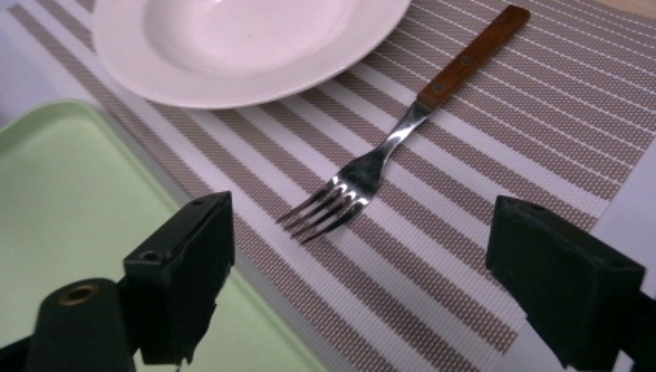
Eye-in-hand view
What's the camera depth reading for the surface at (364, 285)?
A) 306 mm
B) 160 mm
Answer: B
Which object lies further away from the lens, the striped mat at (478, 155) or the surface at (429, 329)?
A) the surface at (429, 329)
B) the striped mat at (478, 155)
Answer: B
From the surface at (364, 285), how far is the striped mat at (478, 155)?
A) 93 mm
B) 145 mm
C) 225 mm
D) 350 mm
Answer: A
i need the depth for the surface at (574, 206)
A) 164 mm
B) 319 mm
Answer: A
